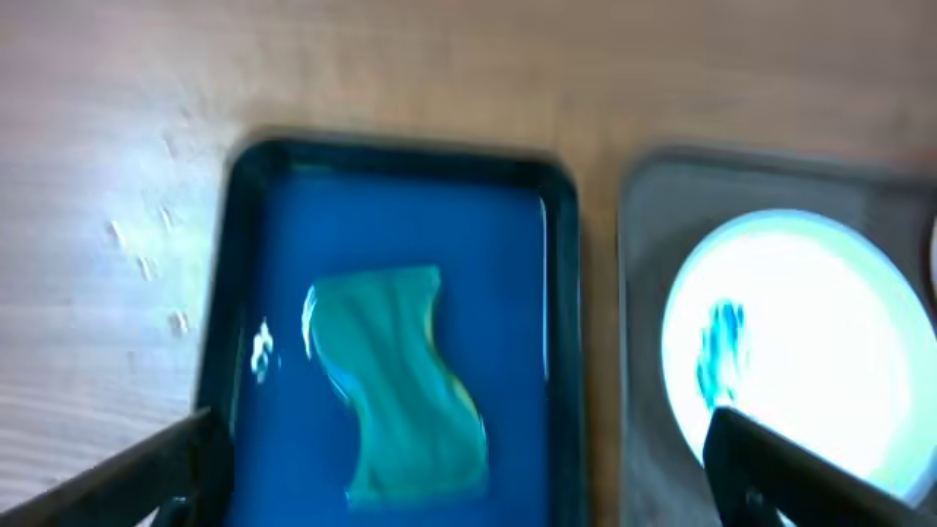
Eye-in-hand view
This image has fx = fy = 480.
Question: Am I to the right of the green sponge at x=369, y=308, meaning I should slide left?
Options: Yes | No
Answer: Yes

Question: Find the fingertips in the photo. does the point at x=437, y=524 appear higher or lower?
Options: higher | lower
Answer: lower

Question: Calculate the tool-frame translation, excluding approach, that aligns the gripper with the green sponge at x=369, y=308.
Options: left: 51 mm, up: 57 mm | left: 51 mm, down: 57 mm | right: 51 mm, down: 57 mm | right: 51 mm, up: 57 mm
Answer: left: 51 mm, down: 57 mm

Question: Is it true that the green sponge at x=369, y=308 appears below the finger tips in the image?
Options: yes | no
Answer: no

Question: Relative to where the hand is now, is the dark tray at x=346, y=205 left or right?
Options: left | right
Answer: left

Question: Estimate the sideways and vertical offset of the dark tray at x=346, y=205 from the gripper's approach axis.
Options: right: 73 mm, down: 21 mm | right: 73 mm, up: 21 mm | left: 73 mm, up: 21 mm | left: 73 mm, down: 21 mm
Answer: left: 73 mm, down: 21 mm

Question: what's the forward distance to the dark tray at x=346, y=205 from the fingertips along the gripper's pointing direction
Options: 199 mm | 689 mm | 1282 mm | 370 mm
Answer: 199 mm

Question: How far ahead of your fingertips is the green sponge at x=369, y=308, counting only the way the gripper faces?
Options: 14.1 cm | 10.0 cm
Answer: 14.1 cm

